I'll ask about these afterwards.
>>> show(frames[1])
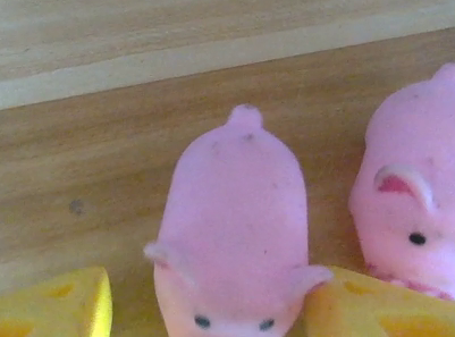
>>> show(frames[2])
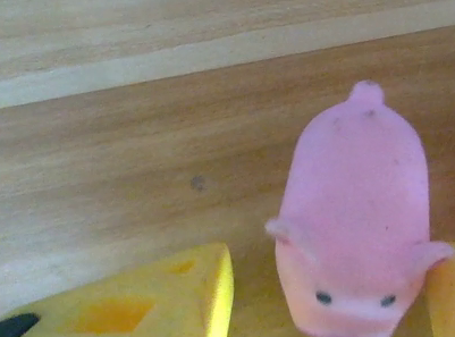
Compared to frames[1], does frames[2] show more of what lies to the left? yes
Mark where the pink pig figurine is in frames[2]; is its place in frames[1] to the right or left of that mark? left
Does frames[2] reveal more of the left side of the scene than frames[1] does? yes
